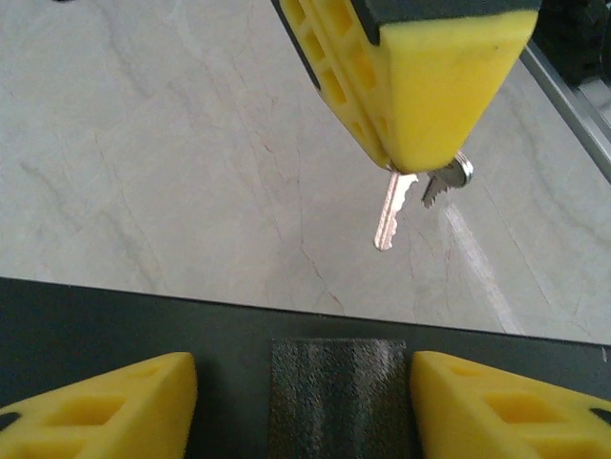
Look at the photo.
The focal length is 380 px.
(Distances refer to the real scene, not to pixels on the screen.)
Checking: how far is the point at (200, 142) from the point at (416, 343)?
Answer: About 0.281 m.
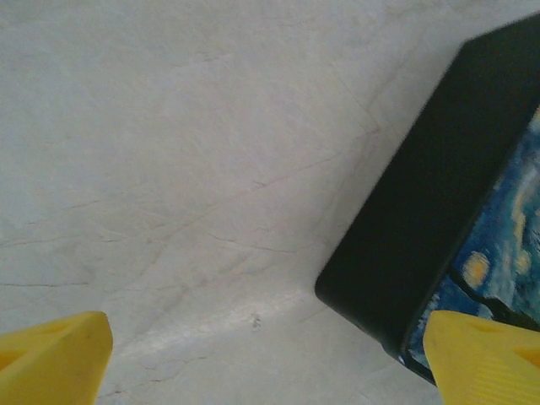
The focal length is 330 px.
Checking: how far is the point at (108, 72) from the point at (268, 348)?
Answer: About 0.194 m.
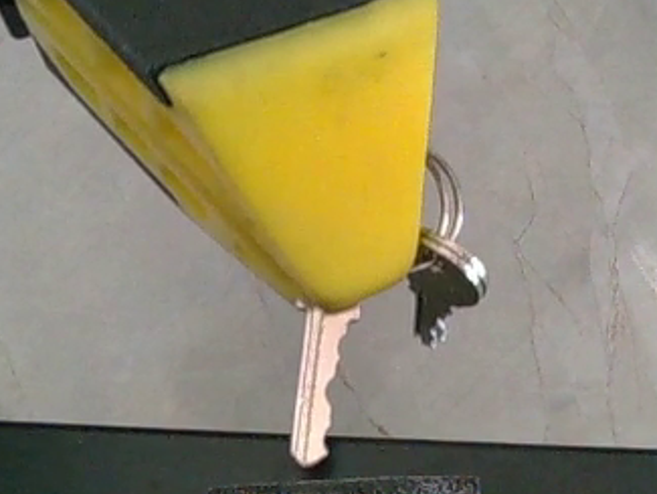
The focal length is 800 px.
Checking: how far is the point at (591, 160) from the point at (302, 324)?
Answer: About 0.133 m.
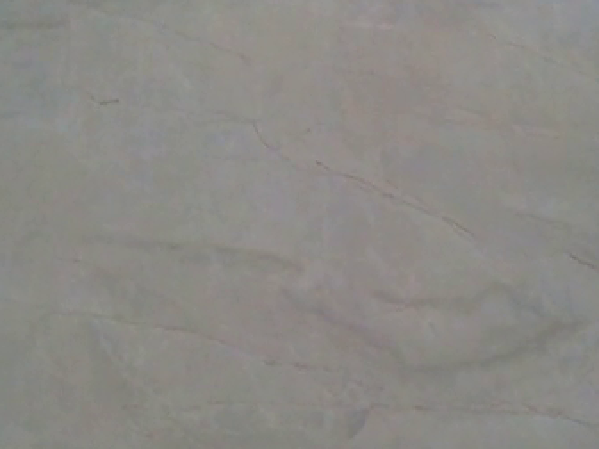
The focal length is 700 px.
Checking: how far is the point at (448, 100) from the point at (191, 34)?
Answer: About 0.124 m.
